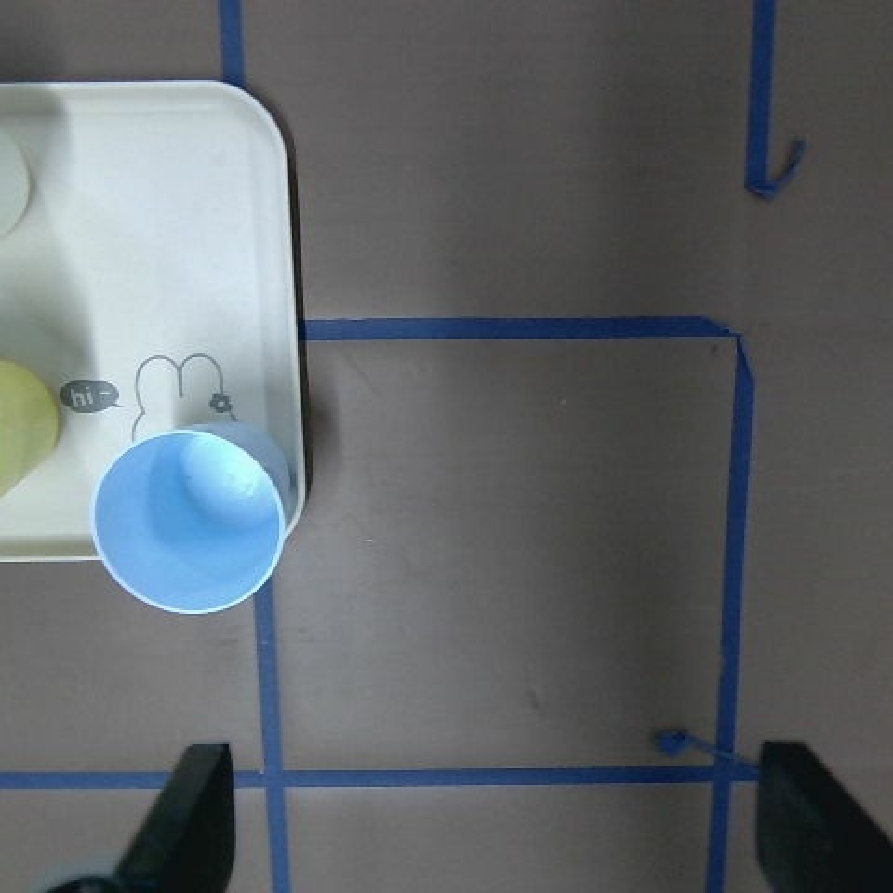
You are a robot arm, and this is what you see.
How far forward, along the gripper's axis, is the blue cup @ [190, 529] from the tips of the jaws? Tell me briefly.
Something like 0.25 m.
In which direction and by how much should the end effector translate sideways to align with the blue cup @ [190, 529]? Tell me briefly.
It's 0.13 m left.
